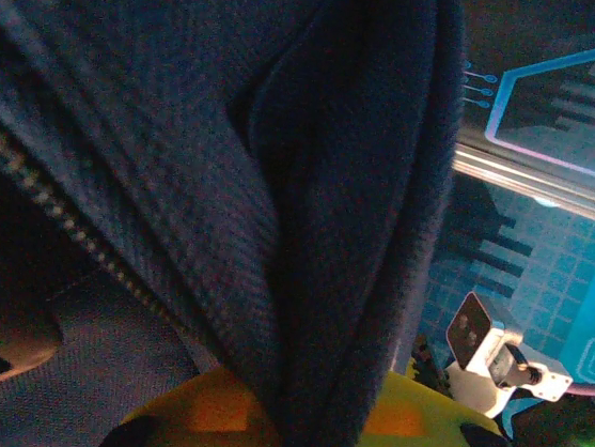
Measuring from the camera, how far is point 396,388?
7.0 cm

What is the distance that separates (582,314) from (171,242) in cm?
86.2

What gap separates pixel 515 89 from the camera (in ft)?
1.890

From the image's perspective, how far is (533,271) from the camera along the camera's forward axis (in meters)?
0.764

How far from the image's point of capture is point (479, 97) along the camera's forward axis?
2.088ft

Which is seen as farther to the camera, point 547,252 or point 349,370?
point 547,252

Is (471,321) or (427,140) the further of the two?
(471,321)

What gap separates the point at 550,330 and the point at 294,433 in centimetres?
83.1

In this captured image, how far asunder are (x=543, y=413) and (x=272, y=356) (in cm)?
29.9

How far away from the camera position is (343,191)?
74 millimetres

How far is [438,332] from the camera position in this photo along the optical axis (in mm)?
787

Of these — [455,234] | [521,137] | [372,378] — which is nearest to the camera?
[372,378]

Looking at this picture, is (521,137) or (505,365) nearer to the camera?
(505,365)

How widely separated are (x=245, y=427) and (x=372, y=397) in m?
0.020

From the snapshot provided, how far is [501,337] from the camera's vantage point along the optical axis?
252mm

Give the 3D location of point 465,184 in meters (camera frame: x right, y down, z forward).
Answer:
(0.339, -0.079, 0.834)

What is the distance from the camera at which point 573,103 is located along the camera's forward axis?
54.7cm

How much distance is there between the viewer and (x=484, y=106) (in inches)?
25.71

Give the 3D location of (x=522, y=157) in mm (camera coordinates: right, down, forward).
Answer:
(414, -121, 752)

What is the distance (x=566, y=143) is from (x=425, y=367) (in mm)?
536

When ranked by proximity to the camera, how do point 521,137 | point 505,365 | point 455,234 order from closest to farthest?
point 505,365
point 521,137
point 455,234

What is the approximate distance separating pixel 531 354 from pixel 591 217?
640 mm

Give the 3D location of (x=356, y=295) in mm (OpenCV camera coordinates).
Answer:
(9, 11, 64)
